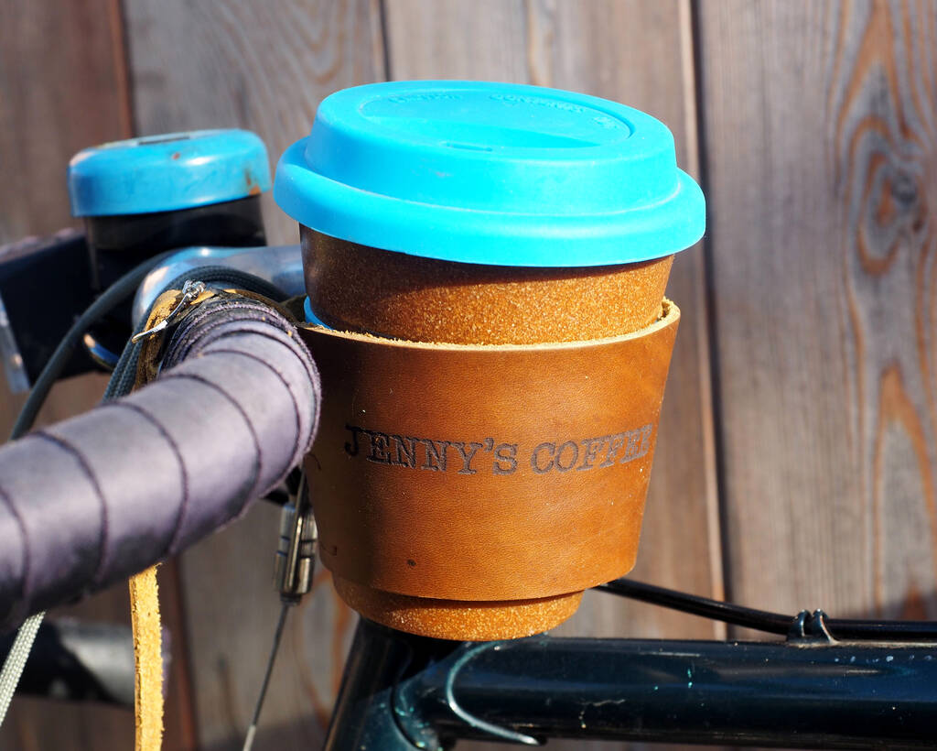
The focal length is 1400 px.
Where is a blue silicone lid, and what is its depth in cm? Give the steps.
Position in the image: (491, 174)
Edges: (281, 159), (701, 193)
Apparent span = √((701 - 281)² + (193 - 159)²) = 421 px
Actual span ≈ 8.6 cm
Distance = focal length · actual span / apparent span = 1400 · 8.6 / 421 = 28.6 cm
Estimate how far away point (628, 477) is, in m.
0.316
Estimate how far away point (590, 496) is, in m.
0.309
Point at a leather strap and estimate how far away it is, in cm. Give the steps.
Position in the image: (483, 462)
Edges: (309, 481), (655, 439)
Apparent span = √((655 - 309)² + (481 - 439)²) = 349 px
Actual span ≈ 7.6 cm
Distance = focal length · actual span / apparent span = 1400 · 7.6 / 349 = 30.5 cm
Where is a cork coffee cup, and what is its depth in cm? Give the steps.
Position in the image: (484, 344)
Edges: (473, 636), (492, 85)
Apparent span = √((492 - 473)² + (636 - 85)²) = 551 px
Actual span ≈ 11.7 cm
Distance = focal length · actual span / apparent span = 1400 · 11.7 / 551 = 29.7 cm
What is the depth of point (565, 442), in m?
0.300
